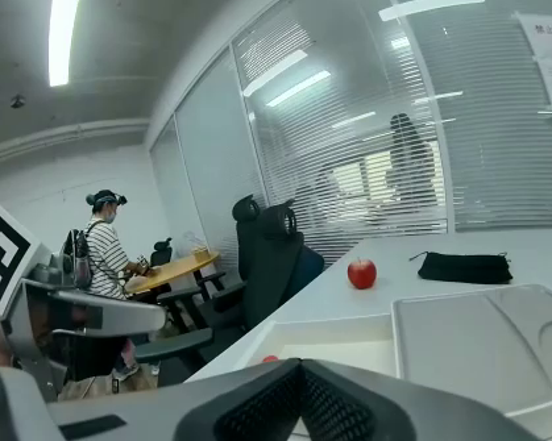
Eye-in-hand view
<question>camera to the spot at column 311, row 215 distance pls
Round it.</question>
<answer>Roughly 1.2 meters.</answer>
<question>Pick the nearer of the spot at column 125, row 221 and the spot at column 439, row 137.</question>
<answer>The spot at column 439, row 137.</answer>
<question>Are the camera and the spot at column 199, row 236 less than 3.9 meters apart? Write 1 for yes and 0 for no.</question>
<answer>1</answer>
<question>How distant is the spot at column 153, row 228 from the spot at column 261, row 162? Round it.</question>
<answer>Roughly 2.1 meters.</answer>
